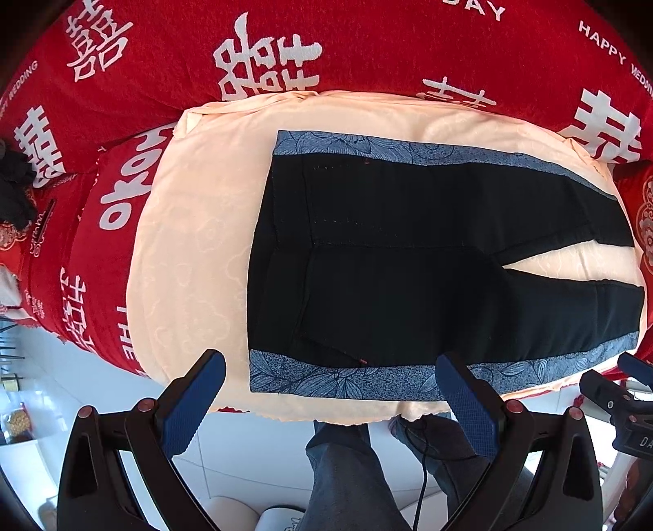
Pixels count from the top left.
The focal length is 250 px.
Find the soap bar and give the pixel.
not in the image
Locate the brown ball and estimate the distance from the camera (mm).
no brown ball in view
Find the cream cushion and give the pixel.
(191, 244)
